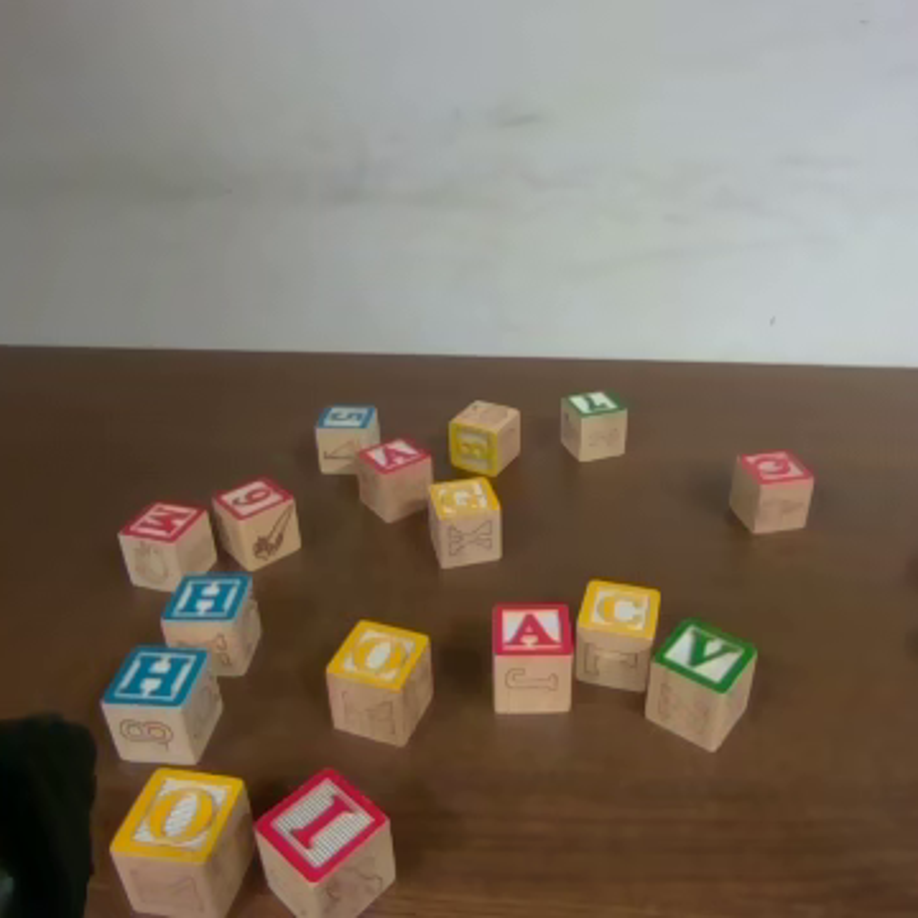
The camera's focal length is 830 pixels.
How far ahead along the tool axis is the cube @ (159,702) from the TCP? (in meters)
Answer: 0.150m.
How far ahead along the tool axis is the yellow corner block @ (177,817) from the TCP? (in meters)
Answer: 0.106m.
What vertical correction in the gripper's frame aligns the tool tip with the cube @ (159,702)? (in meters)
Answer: Down by 0.130m.
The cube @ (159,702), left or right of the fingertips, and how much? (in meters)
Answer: Left by 0.118m.
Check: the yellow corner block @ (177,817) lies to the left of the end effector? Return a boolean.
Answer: True
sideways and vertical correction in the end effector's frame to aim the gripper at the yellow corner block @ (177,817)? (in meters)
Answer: Left by 0.097m; down by 0.135m.
